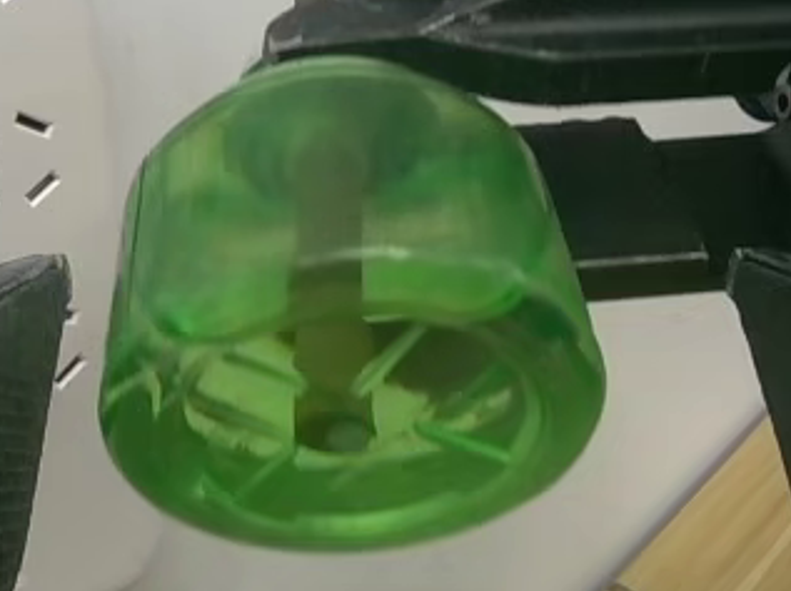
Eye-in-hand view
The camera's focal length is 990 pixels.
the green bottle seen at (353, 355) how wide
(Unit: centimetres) The green bottle seen at (353, 355) is approximately 4.2 centimetres in width.
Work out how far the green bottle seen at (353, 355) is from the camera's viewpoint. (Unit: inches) Seen from the camera, the green bottle seen at (353, 355) lies at a depth of 3.4 inches.
